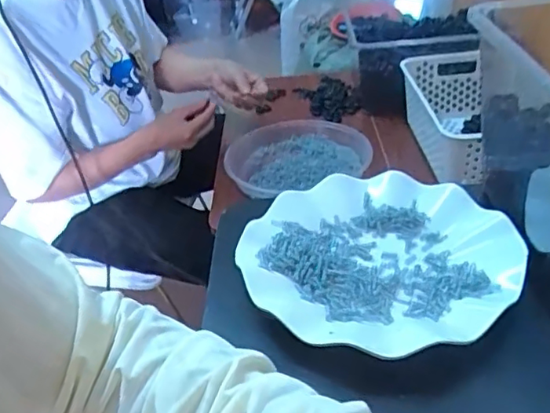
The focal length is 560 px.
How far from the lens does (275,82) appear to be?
1.266 m

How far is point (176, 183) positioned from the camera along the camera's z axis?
1356 mm

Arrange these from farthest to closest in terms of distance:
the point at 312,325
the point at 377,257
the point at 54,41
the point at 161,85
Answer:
the point at 161,85 → the point at 54,41 → the point at 377,257 → the point at 312,325

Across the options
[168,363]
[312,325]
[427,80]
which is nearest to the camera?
[168,363]

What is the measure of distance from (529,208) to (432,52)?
673 millimetres

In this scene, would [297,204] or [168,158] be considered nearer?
[297,204]

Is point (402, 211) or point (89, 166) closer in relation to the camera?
point (402, 211)

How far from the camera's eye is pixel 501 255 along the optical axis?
382 mm

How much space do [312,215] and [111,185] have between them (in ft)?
2.365

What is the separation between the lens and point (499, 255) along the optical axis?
382 mm

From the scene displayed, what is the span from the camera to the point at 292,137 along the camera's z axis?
1030 millimetres

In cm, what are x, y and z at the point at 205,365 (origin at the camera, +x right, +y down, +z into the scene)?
(-3.3, 7.5, 26.6)

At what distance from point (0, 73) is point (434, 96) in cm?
77.0

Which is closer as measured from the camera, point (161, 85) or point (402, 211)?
point (402, 211)

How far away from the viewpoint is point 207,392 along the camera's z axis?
251mm

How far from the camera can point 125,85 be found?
102.9 cm

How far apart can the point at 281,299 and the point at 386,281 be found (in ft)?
0.247

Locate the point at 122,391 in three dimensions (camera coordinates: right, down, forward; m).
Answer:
(-0.073, 0.088, 0.267)

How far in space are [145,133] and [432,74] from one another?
0.534 m

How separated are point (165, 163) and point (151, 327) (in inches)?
32.83

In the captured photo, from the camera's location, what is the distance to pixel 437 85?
1.044 meters

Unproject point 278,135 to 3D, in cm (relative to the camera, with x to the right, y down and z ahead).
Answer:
(0.6, -13.3, 105.1)

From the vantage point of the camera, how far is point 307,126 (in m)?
1.035
